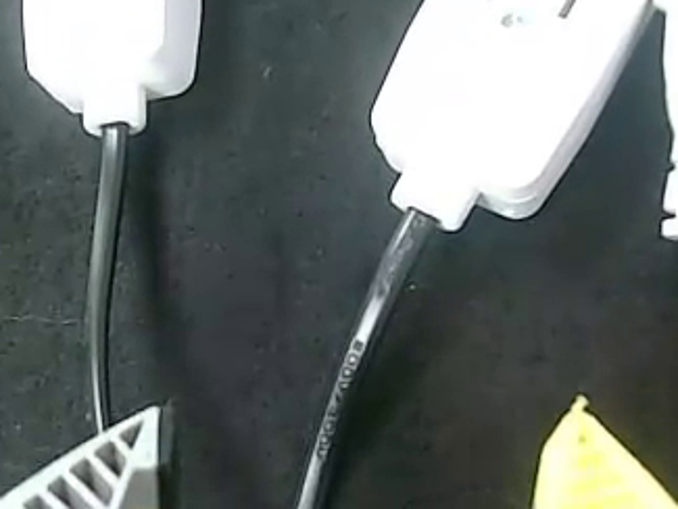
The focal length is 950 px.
[request] From the camera's point of view, is the spot at pixel (x=132, y=199) or the spot at pixel (x=662, y=305) farther away?
[reply] The spot at pixel (x=132, y=199).
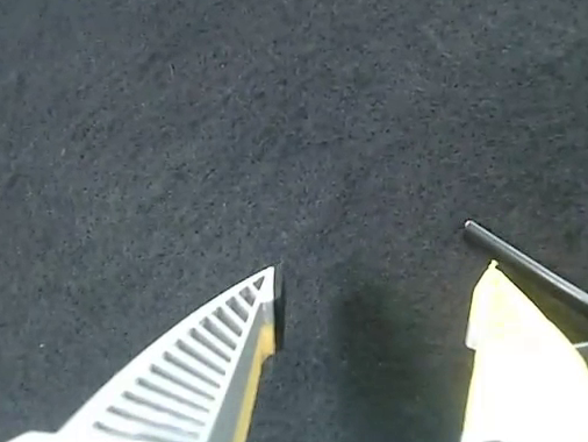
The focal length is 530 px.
[request] From the camera's point of view, is the spot at pixel (x=69, y=234) or the spot at pixel (x=551, y=408) farther away?
[reply] The spot at pixel (x=69, y=234).
